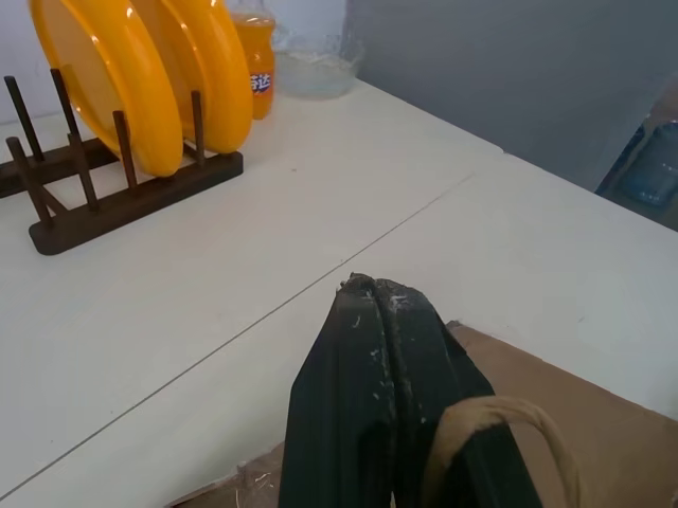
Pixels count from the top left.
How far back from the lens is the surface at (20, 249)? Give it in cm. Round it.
33 cm
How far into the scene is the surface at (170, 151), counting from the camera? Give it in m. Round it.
0.33 m
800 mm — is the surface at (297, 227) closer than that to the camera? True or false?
true
